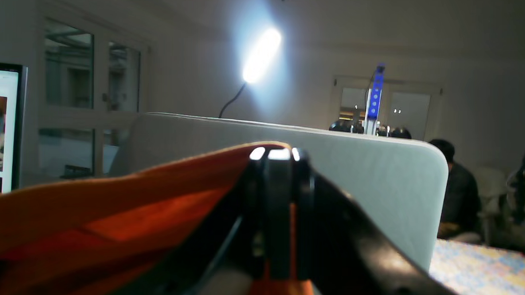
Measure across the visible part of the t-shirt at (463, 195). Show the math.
True span ≈ 44.3 cm
Edge pixels: (458, 224), (468, 170)
Span in the image = sqrt((468 - 458)^2 + (224 - 170)^2) = 55 px
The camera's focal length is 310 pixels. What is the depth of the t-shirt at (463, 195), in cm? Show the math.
Depth = focal length * true span / span in the image = 310 * 44.3 / 55 = 249.7 cm
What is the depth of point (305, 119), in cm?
355.9
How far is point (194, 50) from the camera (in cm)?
347.6
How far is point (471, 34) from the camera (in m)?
3.145
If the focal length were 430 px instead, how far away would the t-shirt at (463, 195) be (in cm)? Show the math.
Depth = focal length * true span / span in the image = 430 * 44.3 / 55 = 346.3 cm
